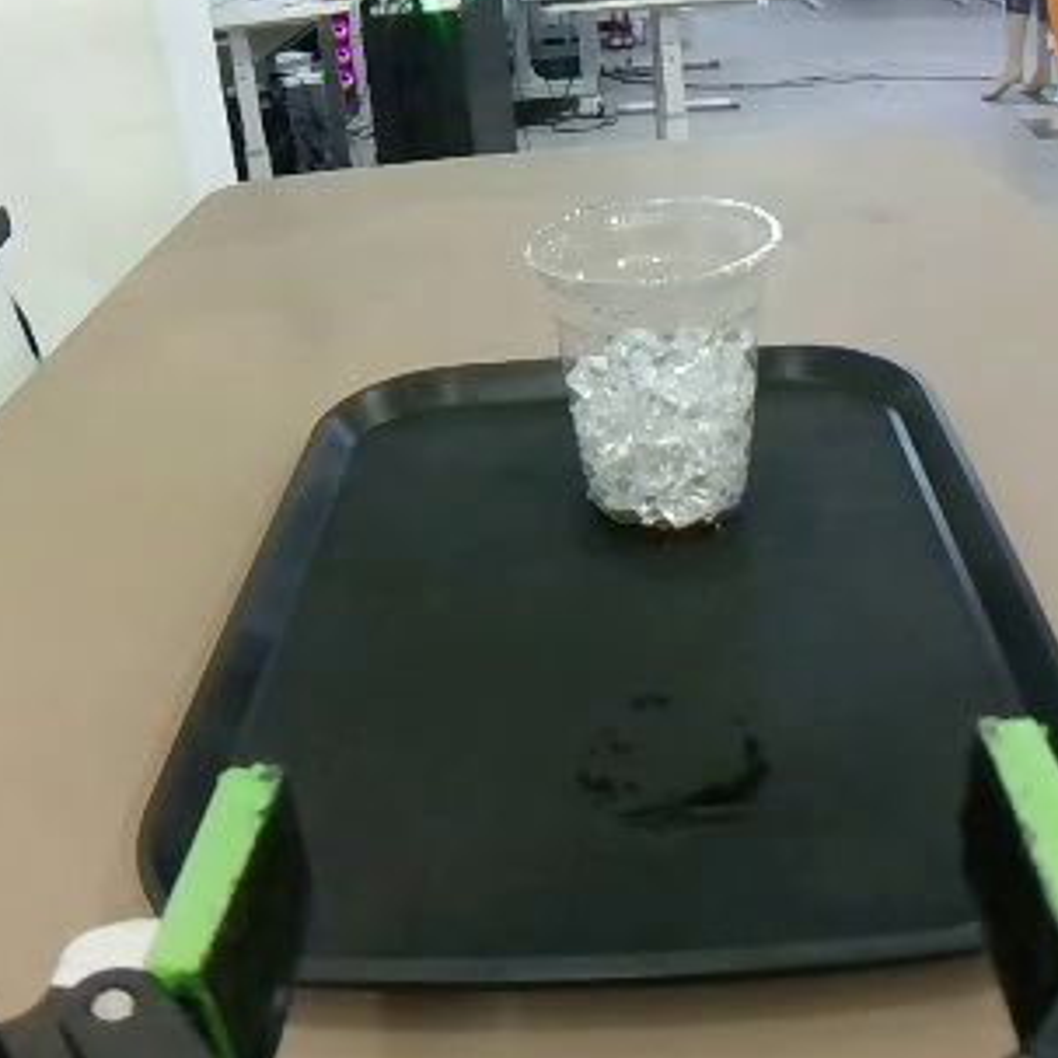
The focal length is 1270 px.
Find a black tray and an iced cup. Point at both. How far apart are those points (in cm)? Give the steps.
Black tray: pixel (361, 651), depth: about 40.3 cm
Iced cup: pixel (651, 354), depth: about 40.9 cm
Difference across the image: about 13.4 cm
Depth difference = 40.9 - 40.3 = 0.6 cm
Total distance = sqrt(difference across the image^2 + depth difference^2) = sqrt(13.4^2 + 0.6^2) = 13.4 cm
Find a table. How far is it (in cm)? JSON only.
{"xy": [50, 651], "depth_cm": 42.2}
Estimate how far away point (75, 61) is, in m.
1.86
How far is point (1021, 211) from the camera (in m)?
0.72
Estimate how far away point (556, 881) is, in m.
0.30
